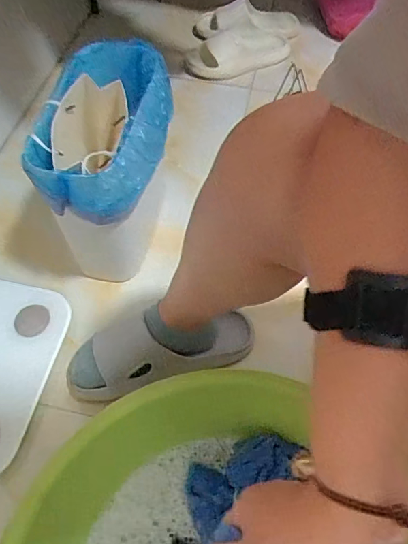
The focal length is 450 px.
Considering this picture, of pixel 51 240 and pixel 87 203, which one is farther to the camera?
pixel 51 240

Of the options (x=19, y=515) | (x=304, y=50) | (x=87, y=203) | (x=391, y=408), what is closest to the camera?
(x=391, y=408)

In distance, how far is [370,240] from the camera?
26.8 cm

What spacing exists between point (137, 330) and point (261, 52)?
2.896 ft

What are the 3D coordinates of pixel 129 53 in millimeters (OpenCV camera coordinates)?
(-109, -317, 649)

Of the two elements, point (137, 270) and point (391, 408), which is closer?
point (391, 408)

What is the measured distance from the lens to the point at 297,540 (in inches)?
9.19

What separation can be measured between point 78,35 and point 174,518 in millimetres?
1245

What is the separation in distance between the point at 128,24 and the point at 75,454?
1.182 meters

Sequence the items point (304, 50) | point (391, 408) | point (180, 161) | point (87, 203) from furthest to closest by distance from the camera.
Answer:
point (304, 50), point (180, 161), point (87, 203), point (391, 408)

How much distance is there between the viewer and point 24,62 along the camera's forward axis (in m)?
0.971

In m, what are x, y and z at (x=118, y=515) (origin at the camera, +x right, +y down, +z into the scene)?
(-0.107, 0.308, 0.566)

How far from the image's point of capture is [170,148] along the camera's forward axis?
916 millimetres

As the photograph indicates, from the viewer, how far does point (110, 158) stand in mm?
561

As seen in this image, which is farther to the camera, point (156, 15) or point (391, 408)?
point (156, 15)

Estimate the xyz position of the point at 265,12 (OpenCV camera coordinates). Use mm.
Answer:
(163, -684, 1181)

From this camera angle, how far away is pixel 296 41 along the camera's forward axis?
1.098 meters

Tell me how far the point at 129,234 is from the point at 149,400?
0.336 metres

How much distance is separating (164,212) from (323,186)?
0.591 metres

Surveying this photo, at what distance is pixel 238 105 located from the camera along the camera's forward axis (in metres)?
1.013

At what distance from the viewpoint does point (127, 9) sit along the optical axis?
1.152 metres

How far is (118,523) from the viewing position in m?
0.561

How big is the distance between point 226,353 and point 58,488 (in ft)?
0.966
